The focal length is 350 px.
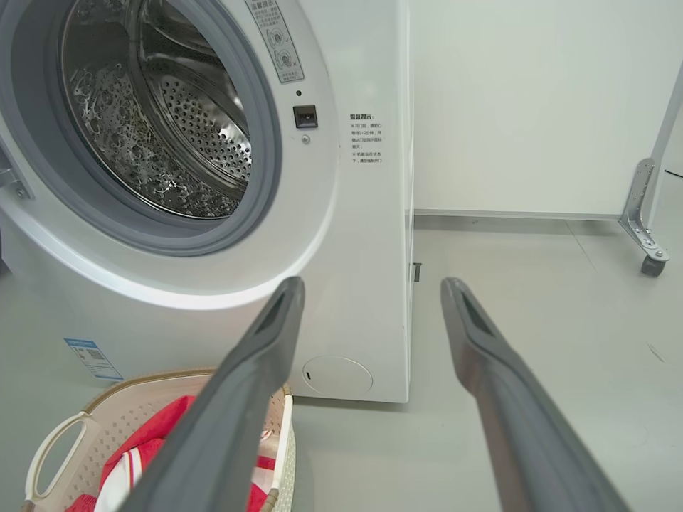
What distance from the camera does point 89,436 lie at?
42.9cm

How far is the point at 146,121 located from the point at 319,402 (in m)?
0.634

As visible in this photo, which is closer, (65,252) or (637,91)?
(65,252)

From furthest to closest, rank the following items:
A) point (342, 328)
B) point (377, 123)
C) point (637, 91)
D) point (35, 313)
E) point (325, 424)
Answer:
point (35, 313)
point (637, 91)
point (325, 424)
point (342, 328)
point (377, 123)

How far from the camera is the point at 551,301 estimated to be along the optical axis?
2.394ft

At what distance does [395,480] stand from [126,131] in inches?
29.06

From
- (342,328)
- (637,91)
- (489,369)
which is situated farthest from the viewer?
(637,91)

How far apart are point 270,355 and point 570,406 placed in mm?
618

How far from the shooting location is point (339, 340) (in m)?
0.467

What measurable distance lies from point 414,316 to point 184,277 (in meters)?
0.459

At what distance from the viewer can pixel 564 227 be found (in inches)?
38.56

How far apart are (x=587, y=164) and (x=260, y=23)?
32.50 inches

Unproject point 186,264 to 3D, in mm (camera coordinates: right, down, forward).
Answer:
(-199, 11, 459)

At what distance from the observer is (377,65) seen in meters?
0.291

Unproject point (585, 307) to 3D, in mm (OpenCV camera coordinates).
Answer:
(515, 108, 703)

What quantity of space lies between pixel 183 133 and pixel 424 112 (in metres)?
0.534

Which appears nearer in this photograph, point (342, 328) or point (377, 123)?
point (377, 123)

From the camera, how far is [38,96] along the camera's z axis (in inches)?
16.17

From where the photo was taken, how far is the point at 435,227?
1051 mm

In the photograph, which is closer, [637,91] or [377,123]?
[377,123]

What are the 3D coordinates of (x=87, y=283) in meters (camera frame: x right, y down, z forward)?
(-0.346, 0.037, 0.483)

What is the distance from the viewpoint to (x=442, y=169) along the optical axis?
89.5 cm

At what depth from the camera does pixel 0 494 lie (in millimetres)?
491
